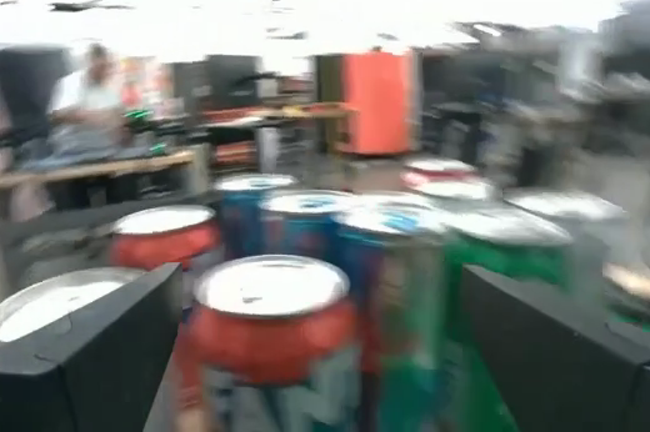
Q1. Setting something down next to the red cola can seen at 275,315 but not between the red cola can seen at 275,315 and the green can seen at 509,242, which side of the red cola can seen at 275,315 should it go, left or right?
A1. Left

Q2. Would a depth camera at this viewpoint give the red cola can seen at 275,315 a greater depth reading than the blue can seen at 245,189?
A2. No

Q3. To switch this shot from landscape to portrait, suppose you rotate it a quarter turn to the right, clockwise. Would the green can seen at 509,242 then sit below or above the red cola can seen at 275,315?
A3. Below

